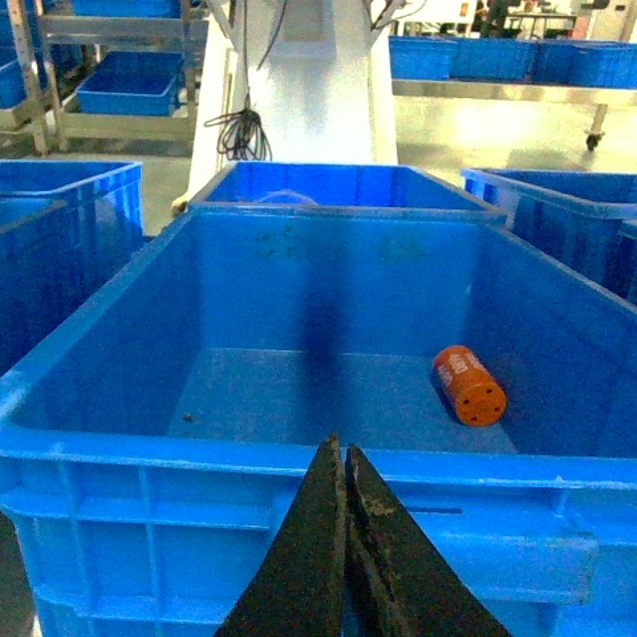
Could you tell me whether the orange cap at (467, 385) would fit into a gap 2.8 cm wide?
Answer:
no
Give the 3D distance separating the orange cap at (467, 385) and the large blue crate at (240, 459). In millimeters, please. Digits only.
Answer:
354
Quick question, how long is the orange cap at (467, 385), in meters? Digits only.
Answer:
0.086
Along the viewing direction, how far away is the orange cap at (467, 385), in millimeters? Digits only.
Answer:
471
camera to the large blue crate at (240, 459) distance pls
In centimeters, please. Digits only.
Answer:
16.6
